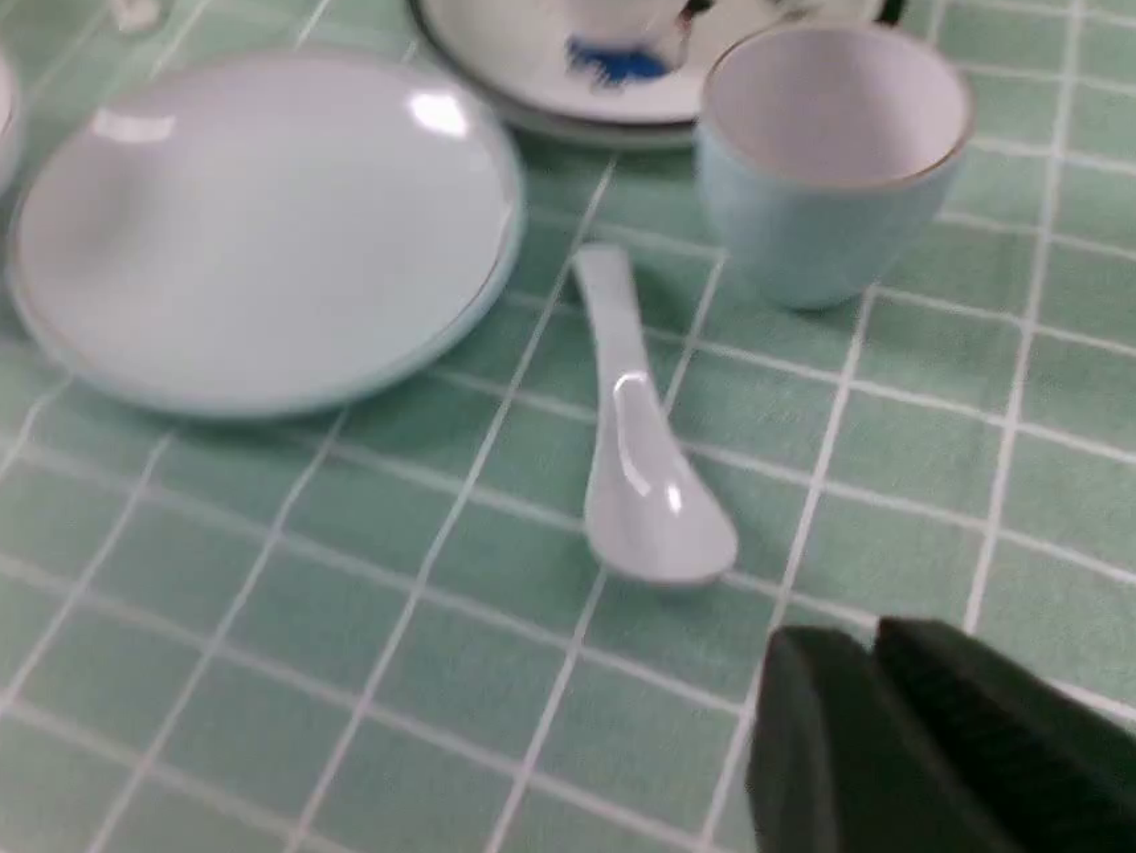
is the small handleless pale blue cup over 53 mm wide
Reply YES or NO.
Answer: YES
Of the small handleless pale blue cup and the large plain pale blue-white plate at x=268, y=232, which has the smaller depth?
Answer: small handleless pale blue cup
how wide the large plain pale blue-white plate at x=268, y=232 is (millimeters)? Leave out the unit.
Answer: 180
